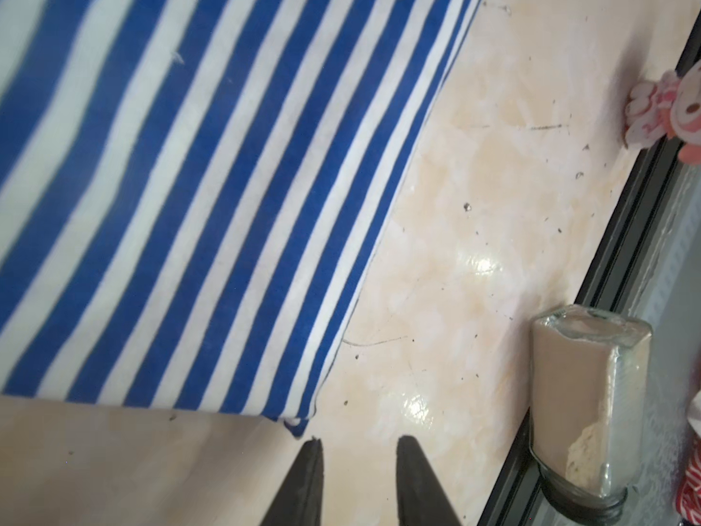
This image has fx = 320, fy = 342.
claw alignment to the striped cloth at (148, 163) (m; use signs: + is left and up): [+0.046, +0.077]
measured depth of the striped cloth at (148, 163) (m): 0.072
